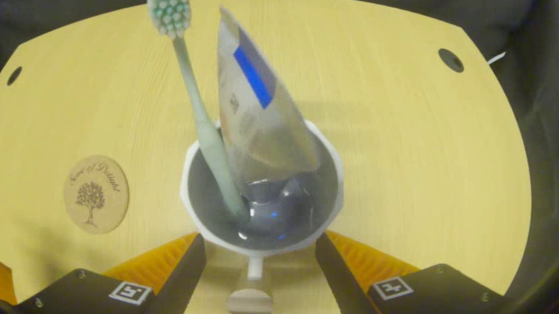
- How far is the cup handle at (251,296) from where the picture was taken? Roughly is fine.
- 9 cm
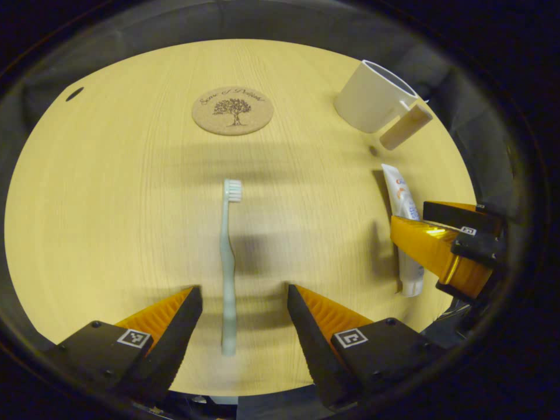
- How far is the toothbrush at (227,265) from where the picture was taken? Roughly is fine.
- 15 cm
